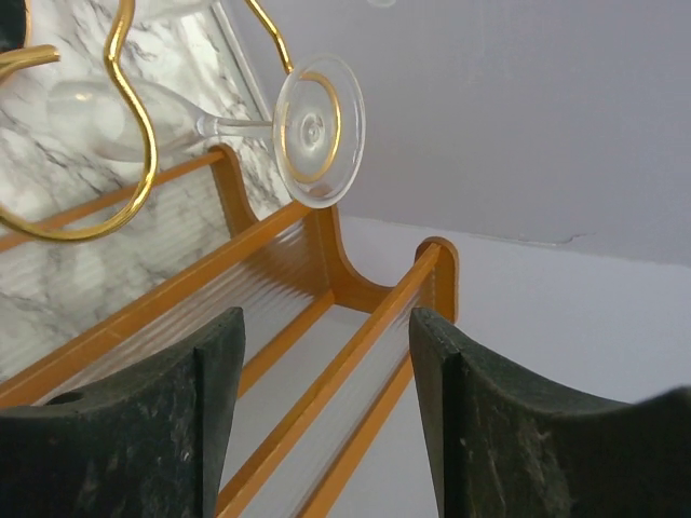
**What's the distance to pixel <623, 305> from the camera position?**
~0.471 m

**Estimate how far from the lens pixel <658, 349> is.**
~0.429 m

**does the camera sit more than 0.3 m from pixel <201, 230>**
yes

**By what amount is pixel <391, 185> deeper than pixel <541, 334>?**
~0.127 m

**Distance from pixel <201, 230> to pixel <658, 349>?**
~0.525 m

